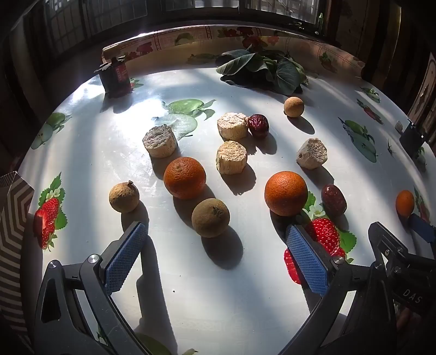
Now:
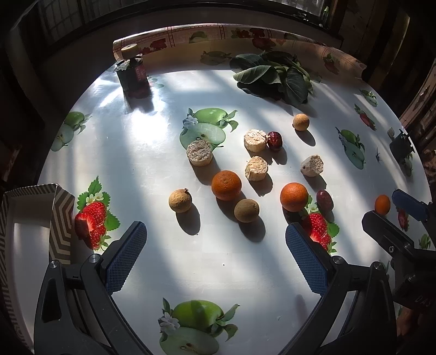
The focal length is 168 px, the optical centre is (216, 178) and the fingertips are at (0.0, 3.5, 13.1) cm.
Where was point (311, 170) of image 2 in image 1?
[310, 157]
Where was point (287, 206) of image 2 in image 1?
[275, 207]
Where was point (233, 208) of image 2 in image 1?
[191, 212]
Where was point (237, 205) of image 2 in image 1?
[196, 207]
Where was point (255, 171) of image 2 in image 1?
[226, 158]
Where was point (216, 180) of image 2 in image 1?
[168, 169]
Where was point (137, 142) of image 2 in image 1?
[103, 137]
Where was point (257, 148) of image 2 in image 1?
[234, 134]
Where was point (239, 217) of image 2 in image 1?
[196, 227]
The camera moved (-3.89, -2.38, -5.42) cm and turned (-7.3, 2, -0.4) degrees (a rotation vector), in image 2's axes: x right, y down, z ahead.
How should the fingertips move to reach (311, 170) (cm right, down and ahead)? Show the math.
Match in image 1: (310, 157)
Lens distortion: noticeable, but triangulation still works here
Without the rotation = (310, 157) rotated by (7.3, -2, 0.4) degrees = (305, 136)
Parallax in y = 136 - 170 = -34 px
Pixels from centre = 136 - 178 = -42 px
Depth = (focal length * move down - pixels from centre * move ahead) / parallax = (168 * (-2.38) - (-42) * (-5.42)) / (-34) = (-399.84 - 227.64) / (-34) = -627.48 / (-34) = 18.5 cm
Right of the camera: about 11.8 cm
Down from the camera: about -1.0 cm
From the fingertips = (right, down, depth) - fingertips = (11.8, -1.0, 18.5) - (0.0, 3.5, 13.1) = (11.8, -4.5, 5.4) cm
If I closed now, would that point be between the fingertips? no
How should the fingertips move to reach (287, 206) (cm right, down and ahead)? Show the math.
Match in image 1: (275, 207)
Lens distortion: small
Without the rotation = (275, 207) rotated by (7.3, -2, 0.4) degrees = (268, 185)
Parallax in y = 185 - 206 = -21 px
Pixels from centre = 185 - 178 = 7 px
Depth = (focal length * move down - pixels from centre * move ahead) / parallax = (168 * (-2.38) - 7 * (-5.42)) / (-21) = (-399.84 - (-37.94)) / (-21) = -361.9 / (-21) = 17.2 cm
Right of the camera: about 7.9 cm
Down from the camera: about 3.1 cm
From the fingertips = (right, down, depth) - fingertips = (7.9, 3.1, 17.2) - (0.0, 3.5, 13.1) = (7.9, -0.4, 4.1) cm
If I closed now, would that point be between the fingertips? no
